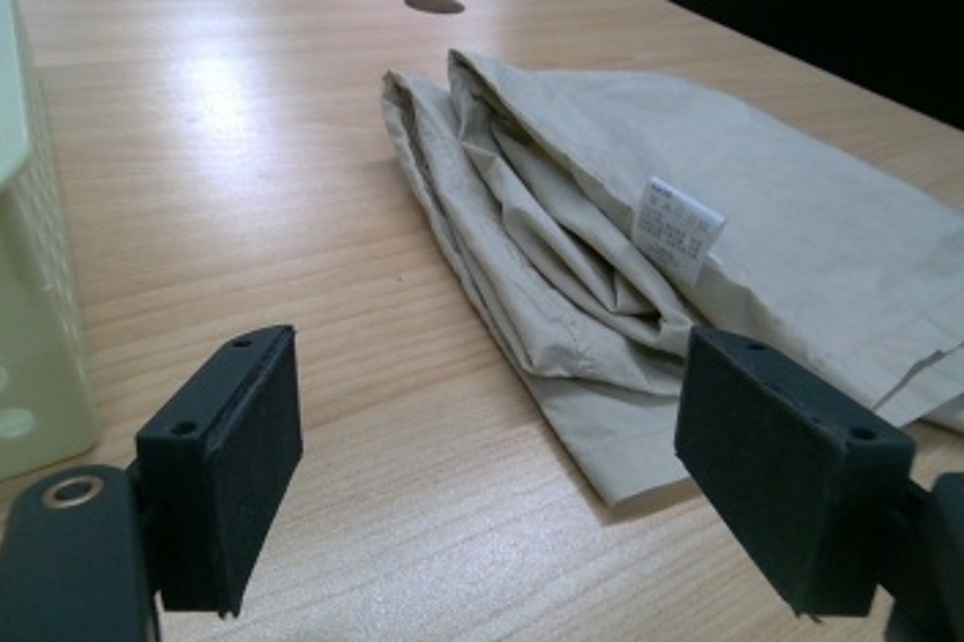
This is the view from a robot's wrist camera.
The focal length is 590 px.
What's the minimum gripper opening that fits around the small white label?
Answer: 23 millimetres.
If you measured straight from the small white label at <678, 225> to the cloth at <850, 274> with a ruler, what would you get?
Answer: 97 millimetres.
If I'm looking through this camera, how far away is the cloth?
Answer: 221 millimetres.
